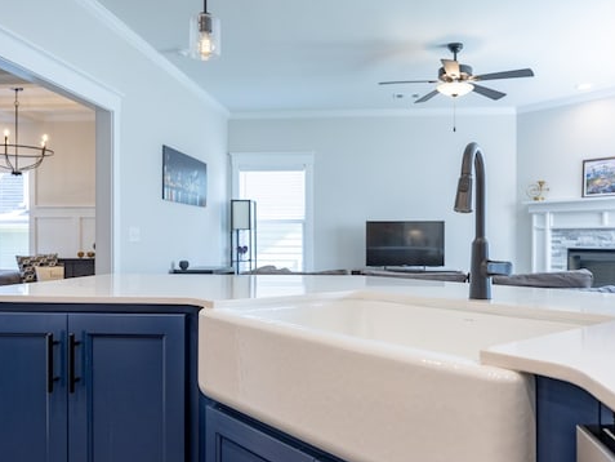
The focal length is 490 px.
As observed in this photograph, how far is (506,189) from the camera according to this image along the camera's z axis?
617 cm

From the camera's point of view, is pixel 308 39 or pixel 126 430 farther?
pixel 308 39

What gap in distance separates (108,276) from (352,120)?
4858 millimetres

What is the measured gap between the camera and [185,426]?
141 centimetres

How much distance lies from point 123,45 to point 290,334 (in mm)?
3841

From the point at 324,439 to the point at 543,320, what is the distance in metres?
0.57

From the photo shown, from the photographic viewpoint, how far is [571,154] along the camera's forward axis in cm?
574

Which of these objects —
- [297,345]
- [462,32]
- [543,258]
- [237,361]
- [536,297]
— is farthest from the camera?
[543,258]

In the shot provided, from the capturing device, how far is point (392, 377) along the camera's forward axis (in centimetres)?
70

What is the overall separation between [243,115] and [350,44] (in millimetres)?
2677

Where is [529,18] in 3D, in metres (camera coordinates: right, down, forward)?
(1.70, -1.63, 3.68)

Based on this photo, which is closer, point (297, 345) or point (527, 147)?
point (297, 345)

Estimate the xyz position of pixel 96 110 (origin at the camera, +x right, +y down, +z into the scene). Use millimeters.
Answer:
(-1551, -887, 3765)

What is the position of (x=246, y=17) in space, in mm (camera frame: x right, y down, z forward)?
(-456, -1633, 3841)

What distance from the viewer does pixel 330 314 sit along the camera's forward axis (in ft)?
4.78

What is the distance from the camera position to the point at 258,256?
6.68m

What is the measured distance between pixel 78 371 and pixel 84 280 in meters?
0.60

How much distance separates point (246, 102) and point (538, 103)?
11.9 ft

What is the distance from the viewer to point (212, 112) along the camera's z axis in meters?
6.08

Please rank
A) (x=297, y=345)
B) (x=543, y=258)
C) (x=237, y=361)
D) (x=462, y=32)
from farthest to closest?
1. (x=543, y=258)
2. (x=462, y=32)
3. (x=237, y=361)
4. (x=297, y=345)

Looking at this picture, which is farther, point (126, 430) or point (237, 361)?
point (126, 430)

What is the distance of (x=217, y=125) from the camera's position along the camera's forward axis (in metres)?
6.30

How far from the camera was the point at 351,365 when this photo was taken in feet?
2.50
